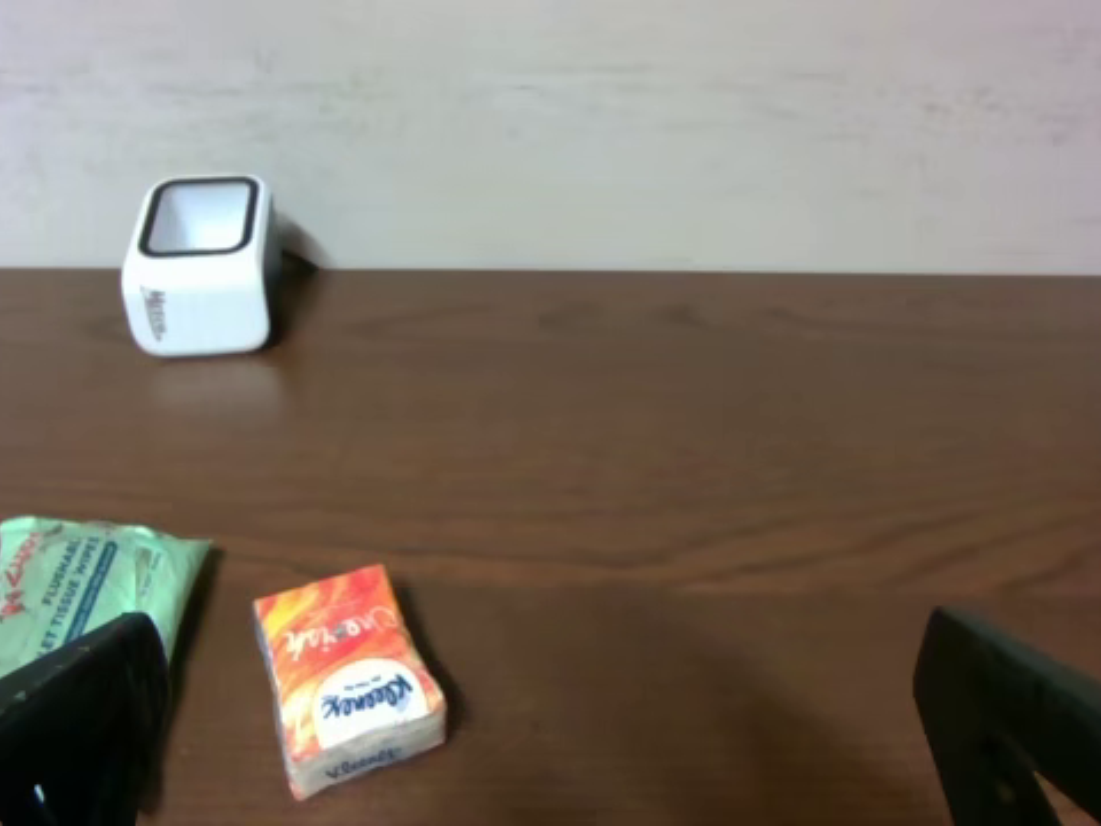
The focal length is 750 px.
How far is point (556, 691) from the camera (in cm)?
27.6
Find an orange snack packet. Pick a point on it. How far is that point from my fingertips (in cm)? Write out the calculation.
Where the fingertips would meet: pixel (530, 683), depth: about 9.5 cm
Orange snack packet: pixel (358, 696), depth: about 24.2 cm
Ahead = object depth - fingertip depth = 24.2 - 9.5 = 14.7 cm
Right of the fingertips: about -5.6 cm
Down from the fingertips: about 5.8 cm
Total distance = sqrt(ahead^2 + right^2 + down^2) = sqrt(14.7^2 + (-5.6)^2 + 5.8^2) = 16.8 cm
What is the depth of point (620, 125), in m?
0.535
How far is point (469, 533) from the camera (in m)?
0.348
